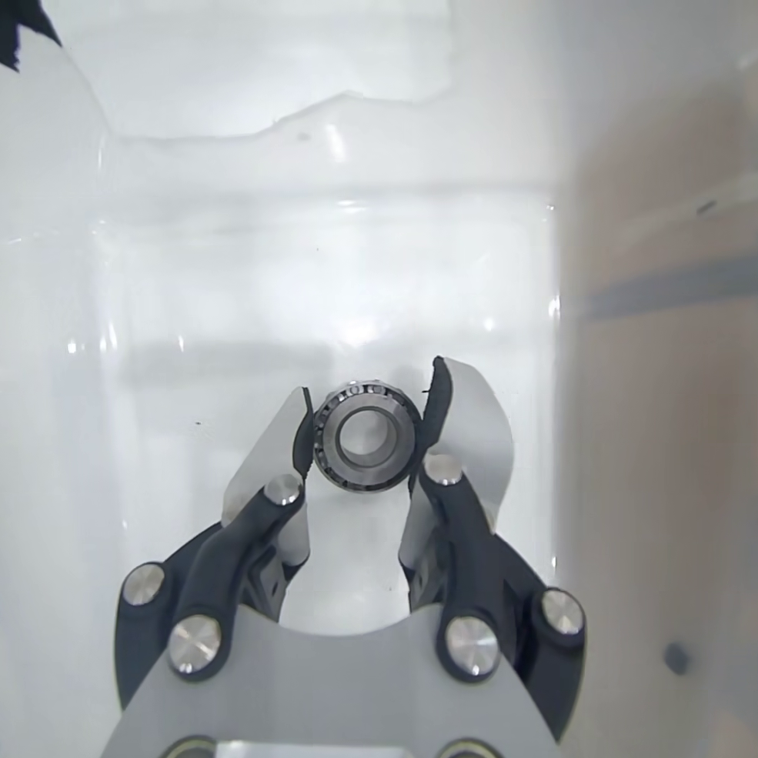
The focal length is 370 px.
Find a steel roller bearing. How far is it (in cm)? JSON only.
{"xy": [368, 422], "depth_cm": 11.8}
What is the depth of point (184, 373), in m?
0.131
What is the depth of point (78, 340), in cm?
12.6
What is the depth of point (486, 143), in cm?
12.9
